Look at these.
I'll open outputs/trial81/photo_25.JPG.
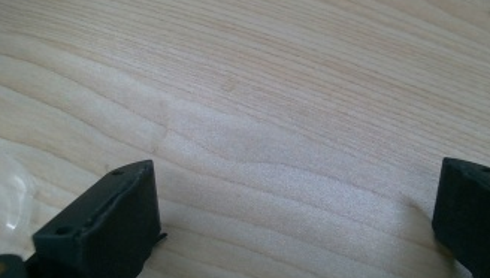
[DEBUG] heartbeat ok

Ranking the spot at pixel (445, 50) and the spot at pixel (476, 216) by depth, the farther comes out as the spot at pixel (445, 50).
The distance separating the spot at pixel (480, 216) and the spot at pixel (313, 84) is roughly 7 cm.
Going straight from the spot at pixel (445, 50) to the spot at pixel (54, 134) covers 16 cm.
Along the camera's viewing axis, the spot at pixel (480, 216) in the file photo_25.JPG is 7 cm out.
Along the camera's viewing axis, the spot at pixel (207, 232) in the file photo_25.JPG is 10 cm out.
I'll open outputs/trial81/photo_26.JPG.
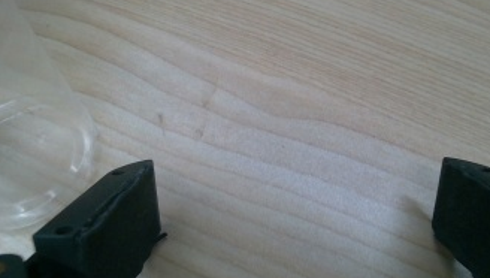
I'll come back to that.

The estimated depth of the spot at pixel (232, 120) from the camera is 12 cm.
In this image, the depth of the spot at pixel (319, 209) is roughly 10 cm.
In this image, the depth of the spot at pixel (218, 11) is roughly 15 cm.
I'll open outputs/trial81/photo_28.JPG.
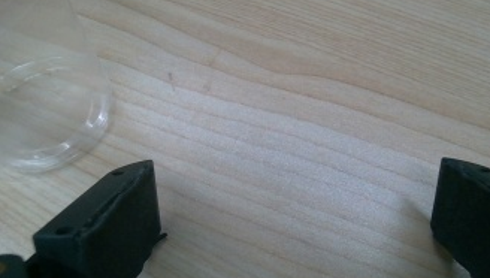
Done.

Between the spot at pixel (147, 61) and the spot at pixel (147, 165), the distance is 7 cm.
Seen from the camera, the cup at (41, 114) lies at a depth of 13 cm.
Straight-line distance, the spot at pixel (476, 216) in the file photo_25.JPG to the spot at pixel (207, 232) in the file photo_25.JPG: 7 cm.
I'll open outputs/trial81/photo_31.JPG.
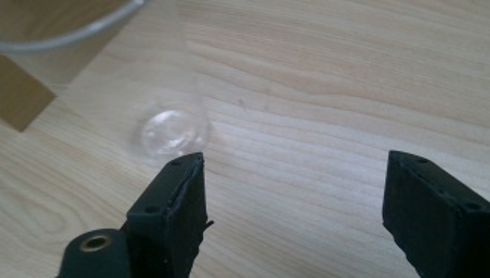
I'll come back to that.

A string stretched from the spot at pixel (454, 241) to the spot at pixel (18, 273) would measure 19 cm.
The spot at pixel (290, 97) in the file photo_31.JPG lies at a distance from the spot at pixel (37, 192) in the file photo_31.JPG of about 15 cm.
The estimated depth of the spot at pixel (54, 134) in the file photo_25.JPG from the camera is 12 cm.
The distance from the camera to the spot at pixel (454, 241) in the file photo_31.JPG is 7 cm.
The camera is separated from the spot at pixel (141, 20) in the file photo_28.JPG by 15 cm.
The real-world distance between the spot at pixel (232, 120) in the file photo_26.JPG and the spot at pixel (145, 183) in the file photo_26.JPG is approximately 5 cm.
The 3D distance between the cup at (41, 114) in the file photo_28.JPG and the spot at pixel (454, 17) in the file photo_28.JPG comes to 18 cm.
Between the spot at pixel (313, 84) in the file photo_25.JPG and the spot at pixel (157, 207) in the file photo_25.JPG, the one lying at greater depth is the spot at pixel (313, 84) in the file photo_25.JPG.
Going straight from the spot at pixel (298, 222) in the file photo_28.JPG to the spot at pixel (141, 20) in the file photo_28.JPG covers 11 cm.
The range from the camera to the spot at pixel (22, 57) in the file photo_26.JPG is 14 cm.
